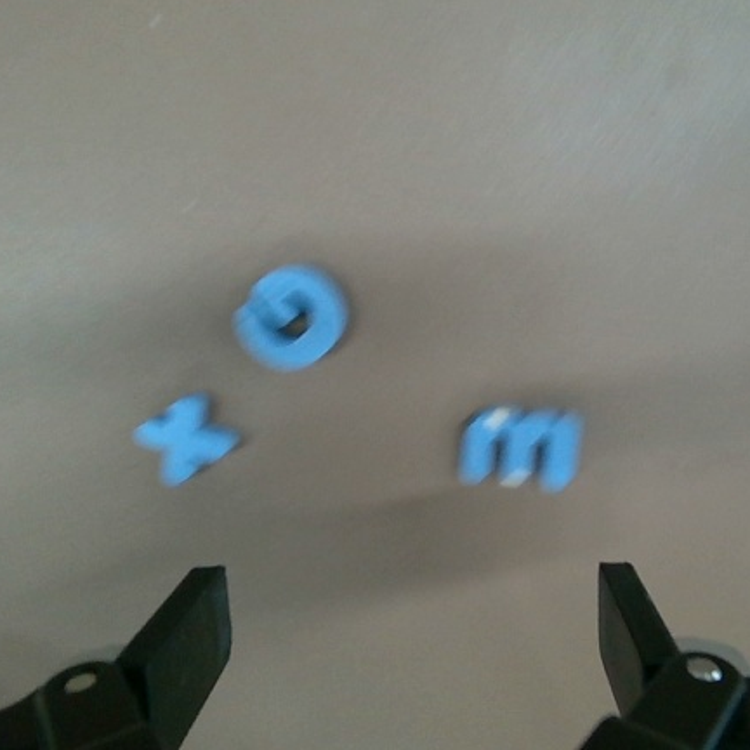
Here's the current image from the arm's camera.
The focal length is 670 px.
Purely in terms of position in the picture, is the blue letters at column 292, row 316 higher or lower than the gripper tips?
Higher
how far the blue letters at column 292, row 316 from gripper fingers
Roughly 9.7 centimeters
